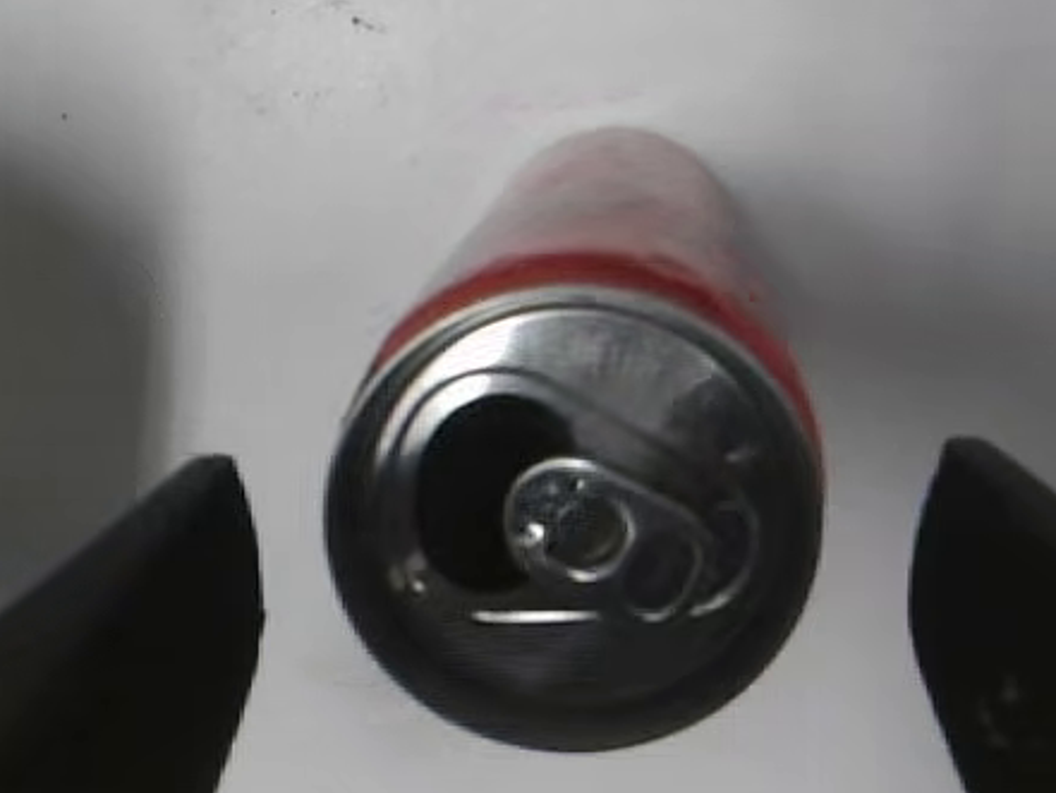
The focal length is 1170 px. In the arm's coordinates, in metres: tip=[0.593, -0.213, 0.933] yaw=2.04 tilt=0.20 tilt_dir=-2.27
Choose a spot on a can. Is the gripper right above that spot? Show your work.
Can: at (578, 533)
Going straight down, the gripper lands at: (593, 522)
Offset right in the picture ≈ -0.002 m
Offset up in the picture ≈ -0.001 m
Picture right, in the arm's axes = (cos(yaw), sin(yaw)) = (cos(2.04), sin(2.04)) = (-0.452, 0.892)
Picture up, in the arm's axes = (-sin(yaw), cos(yaw)) = (-0.892, -0.452)
Move = offset right * picture right + offset up * picture up = -0.002 * (-0.452, 0.892) + (-0.001) * (-0.892, -0.452) = (0.002, -0.001) m
Goal = tip + move = (0.593, -0.213) + (0.002, -0.001) = (0.595, -0.214) m
Distance to move = sqrt(0.002^2 + (-0.001)^2) = 0.002 m
Lined up (within 0.02 m)? 0.002 < 0.02, so yes
